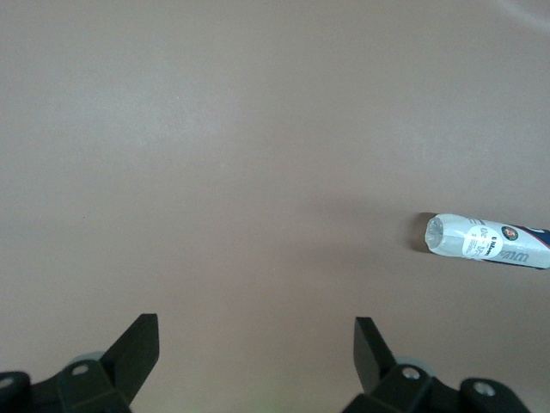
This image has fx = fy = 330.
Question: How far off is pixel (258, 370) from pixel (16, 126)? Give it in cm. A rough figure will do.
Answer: 62 centimetres

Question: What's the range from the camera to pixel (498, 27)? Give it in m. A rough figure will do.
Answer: It's 0.58 metres away.

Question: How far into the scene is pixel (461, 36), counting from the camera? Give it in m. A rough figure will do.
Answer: Estimated at 0.58 metres.

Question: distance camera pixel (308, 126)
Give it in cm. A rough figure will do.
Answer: Maybe 59 centimetres.

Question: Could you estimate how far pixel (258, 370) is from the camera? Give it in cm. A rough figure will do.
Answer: It's roughly 66 centimetres from the lens.

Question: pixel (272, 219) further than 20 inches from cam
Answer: Yep.

